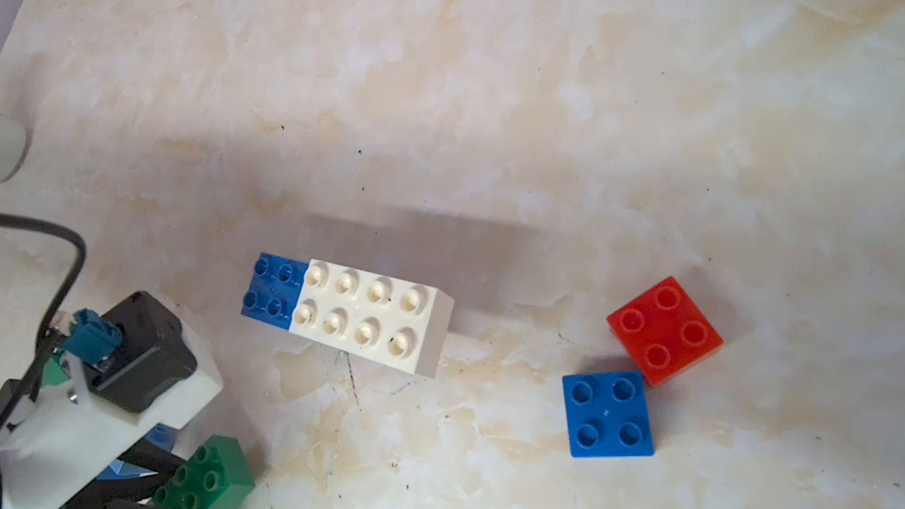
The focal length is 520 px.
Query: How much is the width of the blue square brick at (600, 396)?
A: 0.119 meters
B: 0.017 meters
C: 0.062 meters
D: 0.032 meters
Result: D
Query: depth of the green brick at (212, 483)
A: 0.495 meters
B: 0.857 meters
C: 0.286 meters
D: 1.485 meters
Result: C
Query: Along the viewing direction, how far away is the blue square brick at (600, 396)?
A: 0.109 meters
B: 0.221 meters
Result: B
